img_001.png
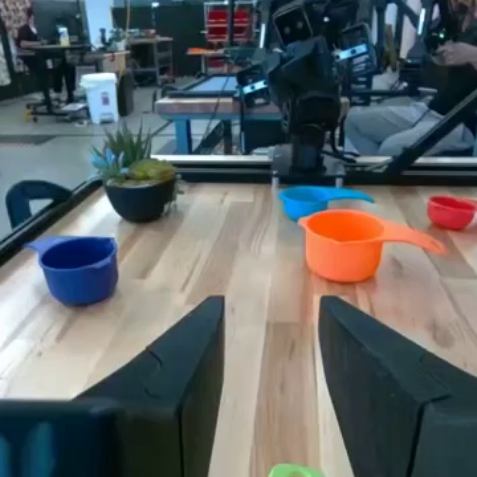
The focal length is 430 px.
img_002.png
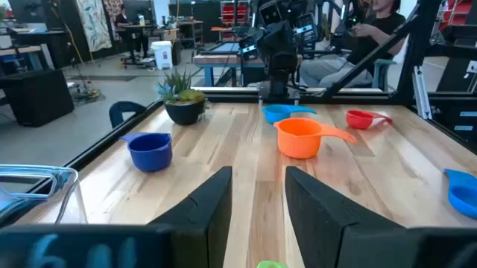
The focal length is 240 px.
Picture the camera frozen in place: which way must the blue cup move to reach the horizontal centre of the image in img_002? Right.
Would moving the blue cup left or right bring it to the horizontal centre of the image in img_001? Right.
